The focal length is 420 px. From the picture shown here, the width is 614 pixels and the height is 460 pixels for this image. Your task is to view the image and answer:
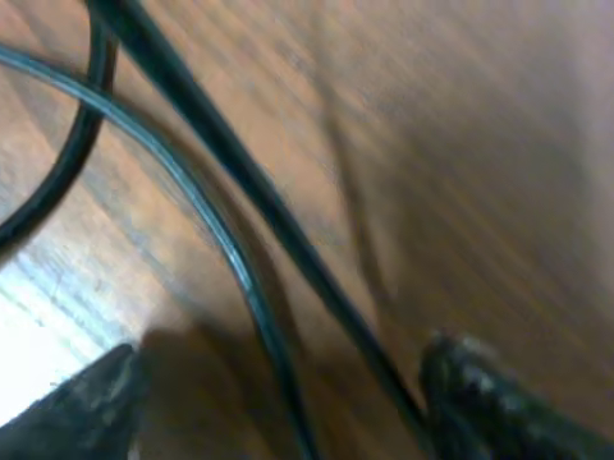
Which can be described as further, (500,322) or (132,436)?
(500,322)

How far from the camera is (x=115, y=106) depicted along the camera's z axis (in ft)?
0.33

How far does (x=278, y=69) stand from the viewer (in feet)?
0.37

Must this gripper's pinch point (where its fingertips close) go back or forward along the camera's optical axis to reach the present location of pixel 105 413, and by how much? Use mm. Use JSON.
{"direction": "back", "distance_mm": 22}

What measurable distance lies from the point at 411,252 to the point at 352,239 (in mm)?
17

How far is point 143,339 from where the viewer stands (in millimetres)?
97

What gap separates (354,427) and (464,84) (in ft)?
0.33

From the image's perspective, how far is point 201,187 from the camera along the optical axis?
10.4cm

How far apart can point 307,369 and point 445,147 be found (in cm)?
7.2

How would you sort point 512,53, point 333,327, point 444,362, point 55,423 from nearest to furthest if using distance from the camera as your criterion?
point 55,423
point 444,362
point 333,327
point 512,53

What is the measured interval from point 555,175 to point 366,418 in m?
0.09

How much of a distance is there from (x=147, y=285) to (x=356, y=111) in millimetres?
72

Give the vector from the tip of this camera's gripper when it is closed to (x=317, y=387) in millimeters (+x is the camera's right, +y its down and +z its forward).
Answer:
(11, 5, 10)

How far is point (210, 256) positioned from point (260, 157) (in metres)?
0.03

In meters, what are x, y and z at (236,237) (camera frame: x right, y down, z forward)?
(-0.018, 0.002, 0.104)

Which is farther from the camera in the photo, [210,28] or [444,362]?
[210,28]

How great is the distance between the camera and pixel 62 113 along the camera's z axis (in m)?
0.10

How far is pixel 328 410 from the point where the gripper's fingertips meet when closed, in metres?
0.02

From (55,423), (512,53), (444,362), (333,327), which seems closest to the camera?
(55,423)

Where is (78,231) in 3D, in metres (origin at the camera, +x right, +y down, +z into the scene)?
(-0.056, 0.000, 0.096)

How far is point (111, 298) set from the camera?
0.316 feet

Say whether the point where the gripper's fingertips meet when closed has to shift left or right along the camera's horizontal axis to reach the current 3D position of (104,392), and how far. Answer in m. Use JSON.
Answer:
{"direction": "left", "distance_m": 0.028}

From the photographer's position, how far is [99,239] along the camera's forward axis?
0.10 meters

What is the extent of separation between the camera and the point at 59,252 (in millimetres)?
95

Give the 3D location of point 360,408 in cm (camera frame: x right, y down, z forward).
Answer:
(1.3, 4.5, 10.7)

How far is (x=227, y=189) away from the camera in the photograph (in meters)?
0.11

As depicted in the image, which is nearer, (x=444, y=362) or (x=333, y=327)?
(x=444, y=362)
